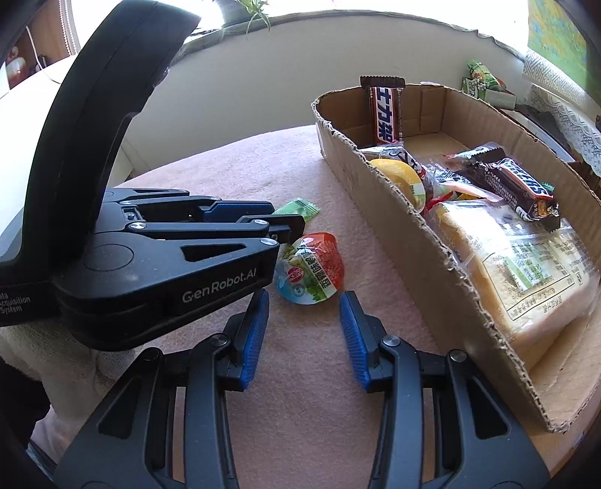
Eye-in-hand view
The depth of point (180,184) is 239 mm.
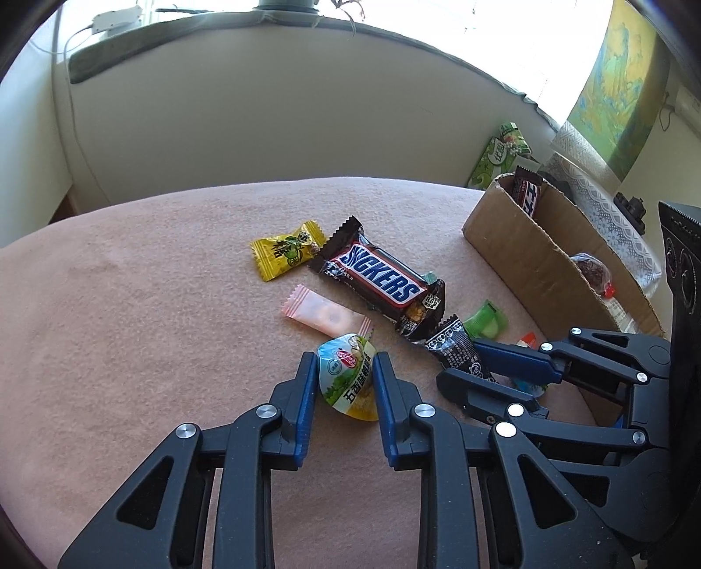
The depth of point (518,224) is 162 mm.
